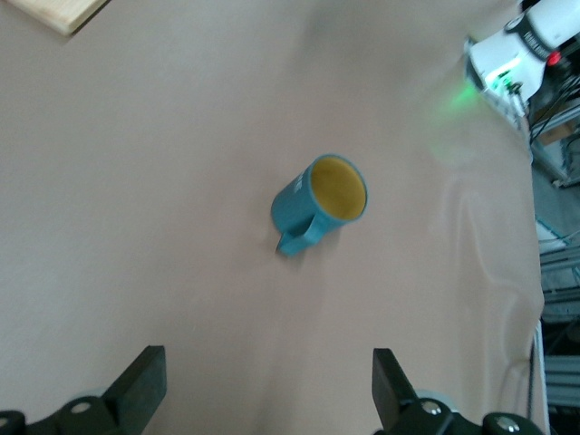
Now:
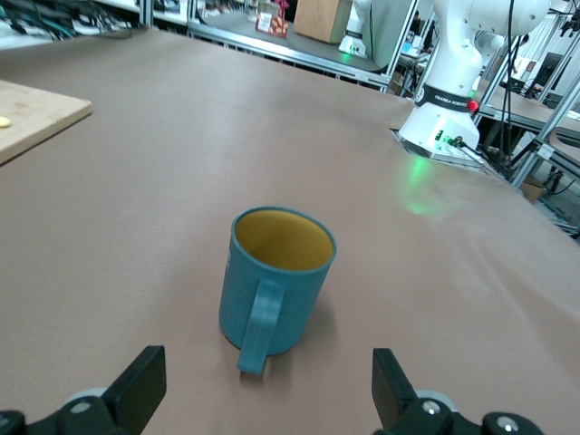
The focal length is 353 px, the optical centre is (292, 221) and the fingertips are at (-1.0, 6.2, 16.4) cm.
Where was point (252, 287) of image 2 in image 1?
[308, 215]
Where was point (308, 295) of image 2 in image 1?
[337, 228]
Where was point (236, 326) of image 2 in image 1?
[284, 222]
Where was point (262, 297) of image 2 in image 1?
[314, 227]
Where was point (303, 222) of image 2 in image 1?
[354, 177]
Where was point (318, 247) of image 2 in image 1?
[357, 201]
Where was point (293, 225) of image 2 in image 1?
[348, 177]
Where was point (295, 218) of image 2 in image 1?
[351, 172]
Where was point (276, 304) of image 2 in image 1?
[320, 234]
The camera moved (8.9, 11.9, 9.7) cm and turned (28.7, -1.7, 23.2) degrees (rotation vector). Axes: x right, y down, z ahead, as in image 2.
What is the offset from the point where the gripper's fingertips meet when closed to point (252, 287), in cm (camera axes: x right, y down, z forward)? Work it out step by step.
Match in image 1: (308, 215)
Lens distortion: small
With the camera's turn undone = (308, 215) rotated by (-28.7, 1.7, -23.2) degrees = (356, 392)
Shift in y = 392 − 287 = 105 px
Pixels from centre = 392 − 221 = 171 px
Depth = (focal length × move down − pixels from centre × move ahead) ÷ shift = (353 × 11.9 − 171 × 9.7) ÷ 105 = (4200.7 − 1658.7) ÷ 105 = 2542 ÷ 105 = 24.2 cm
Right of the camera = (x − centre x) × depth ÷ focal length = (252 − 292) × 24.2 ÷ 353 = -2.7 cm
Down from the camera = (y − centre y) × depth ÷ focal length = (287 − 221) × 24.2 ÷ 353 = 4.5 cm
From the fingertips = (right, down, depth) − fingertips = (-2.7, 4.5, 24.2) − (-1.0, 6.2, 16.4) = (-1.7, -1.7, 7.8) cm
Between the fingers? no
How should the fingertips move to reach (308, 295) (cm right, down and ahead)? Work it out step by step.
Match in image 1: (337, 228)
Lens distortion: small
With the camera's turn undone = (337, 228) rotated by (-28.7, 1.7, -23.2) degrees = (393, 393)
Shift in y = 393 − 295 = 98 px
Pixels from centre = 393 − 221 = 172 px
Depth = (focal length × move down − pixels from centre × move ahead) ÷ shift = (353 × 11.9 − 172 × 9.7) ÷ 98 = (4200.7 − 1668.4) ÷ 98 = 2532.3 ÷ 98 = 25.8 cm
Right of the camera = (x − centre x) × depth ÷ focal length = (308 − 292) × 25.8 ÷ 353 = 1.2 cm
Down from the camera = (y − centre y) × depth ÷ focal length = (295 − 221) × 25.8 ÷ 353 = 5.4 cm
From the fingertips = (right, down, depth) − fingertips = (1.2, 5.4, 25.8) − (-1.0, 6.2, 16.4) = (2.2, -0.8, 9.4) cm
Between the fingers? no
